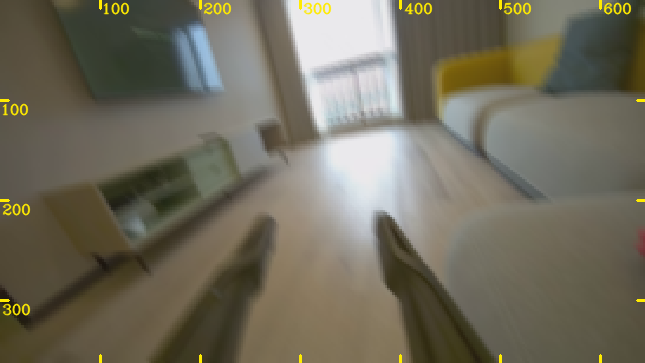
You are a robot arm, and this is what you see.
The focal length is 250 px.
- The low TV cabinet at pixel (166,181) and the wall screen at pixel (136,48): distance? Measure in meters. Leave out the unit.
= 0.88
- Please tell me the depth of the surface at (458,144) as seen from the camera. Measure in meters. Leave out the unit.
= 1.90
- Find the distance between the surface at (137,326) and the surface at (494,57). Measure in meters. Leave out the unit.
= 2.99
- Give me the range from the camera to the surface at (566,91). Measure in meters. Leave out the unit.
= 1.20
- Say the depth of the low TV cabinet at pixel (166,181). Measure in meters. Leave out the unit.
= 1.43
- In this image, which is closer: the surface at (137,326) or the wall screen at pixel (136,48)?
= surface at (137,326)
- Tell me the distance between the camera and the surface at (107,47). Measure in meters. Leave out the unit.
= 1.36
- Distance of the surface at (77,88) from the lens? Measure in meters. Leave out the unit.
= 1.26
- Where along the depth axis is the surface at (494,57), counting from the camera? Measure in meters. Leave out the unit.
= 2.15
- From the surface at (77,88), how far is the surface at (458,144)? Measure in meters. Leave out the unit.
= 2.41
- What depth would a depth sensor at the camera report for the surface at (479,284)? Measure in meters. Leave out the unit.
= 0.35
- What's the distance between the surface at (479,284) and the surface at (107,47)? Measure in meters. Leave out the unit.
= 1.97
